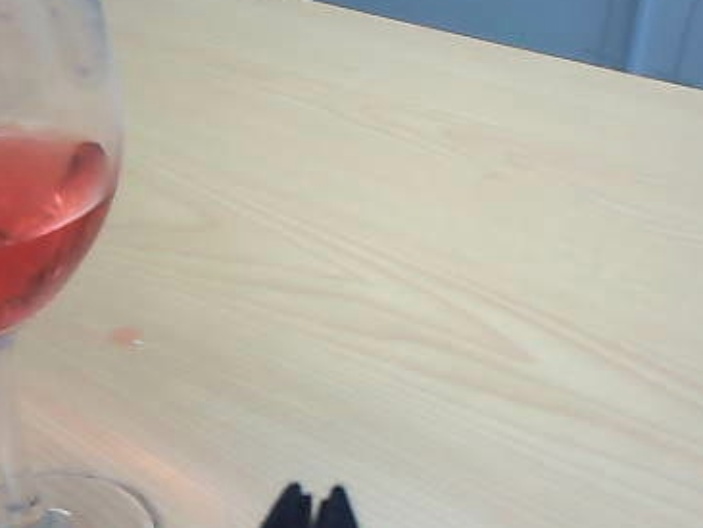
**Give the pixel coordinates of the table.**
(581, 361)

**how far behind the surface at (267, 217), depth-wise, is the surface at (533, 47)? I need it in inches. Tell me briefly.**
The surface at (533, 47) is 63.2 inches farther back.

